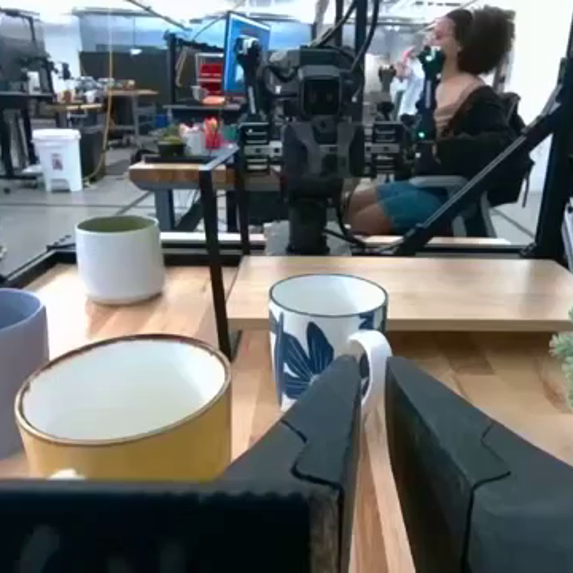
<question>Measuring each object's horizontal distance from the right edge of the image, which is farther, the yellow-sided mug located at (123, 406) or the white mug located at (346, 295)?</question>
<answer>the yellow-sided mug</answer>
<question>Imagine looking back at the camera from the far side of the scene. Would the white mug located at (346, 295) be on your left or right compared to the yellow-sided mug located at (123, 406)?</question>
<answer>left</answer>
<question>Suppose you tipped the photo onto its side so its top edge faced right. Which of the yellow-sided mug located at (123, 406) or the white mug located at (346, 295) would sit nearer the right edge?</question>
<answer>the white mug</answer>
